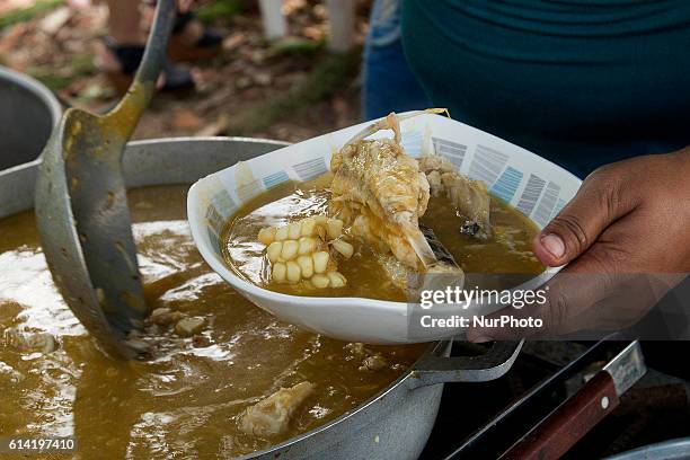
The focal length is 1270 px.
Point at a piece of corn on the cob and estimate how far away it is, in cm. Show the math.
Location: (307, 251)
Edge pixels: (258, 240), (351, 256)
Size in pixels = sqrt((351 - 258)^2 + (256 - 240)^2) = 94 px
True size: about 5.0 cm
Distance = focal length * true size / size in pixels = 1270 * 5.0 / 94 = 67.6 cm
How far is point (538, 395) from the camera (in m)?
0.746
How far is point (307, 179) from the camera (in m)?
0.780
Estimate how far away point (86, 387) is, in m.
0.727
